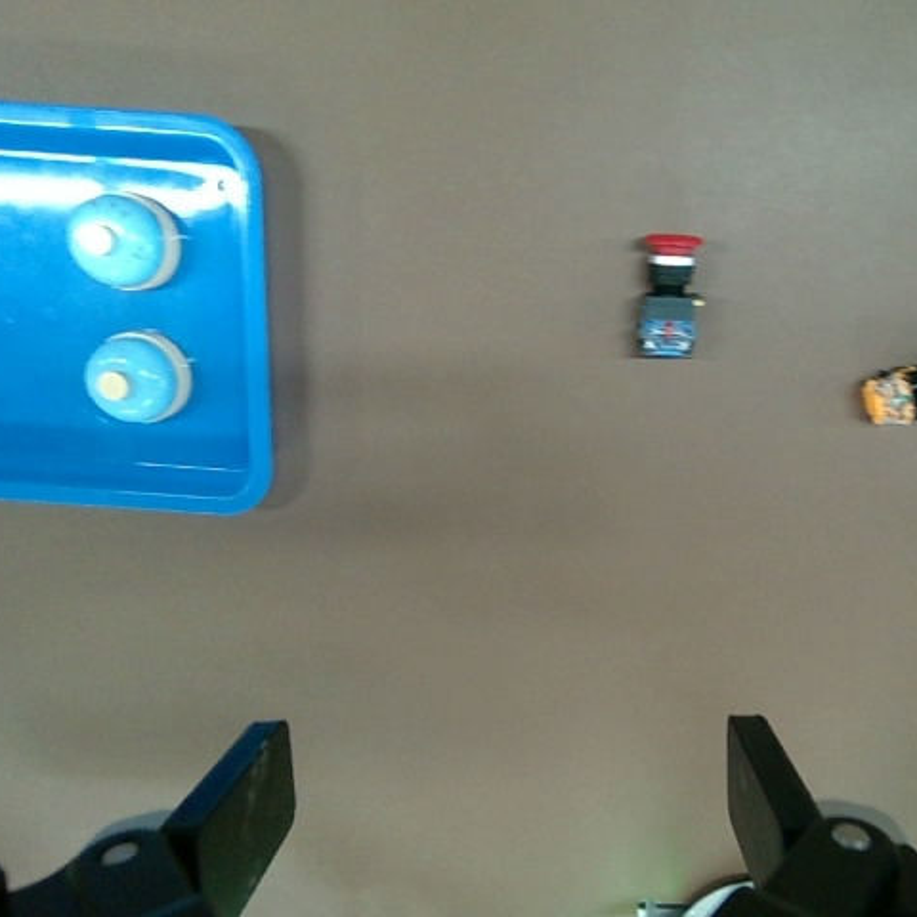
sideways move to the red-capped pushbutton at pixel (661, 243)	right: 7.9 centimetres
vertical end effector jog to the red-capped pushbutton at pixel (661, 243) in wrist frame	up: 16.1 centimetres
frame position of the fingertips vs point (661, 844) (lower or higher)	higher
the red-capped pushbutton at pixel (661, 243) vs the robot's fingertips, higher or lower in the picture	higher
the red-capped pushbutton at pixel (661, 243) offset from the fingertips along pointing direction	32.2 centimetres
